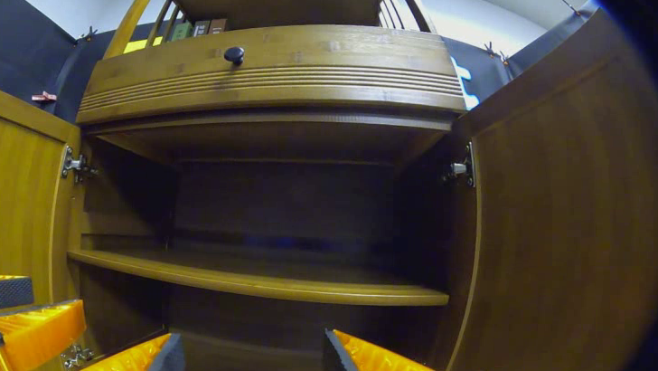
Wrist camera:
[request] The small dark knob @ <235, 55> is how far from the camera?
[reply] 32.6 centimetres
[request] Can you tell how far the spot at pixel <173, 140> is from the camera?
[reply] 43.5 centimetres
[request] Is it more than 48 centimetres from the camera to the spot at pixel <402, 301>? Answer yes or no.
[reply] No
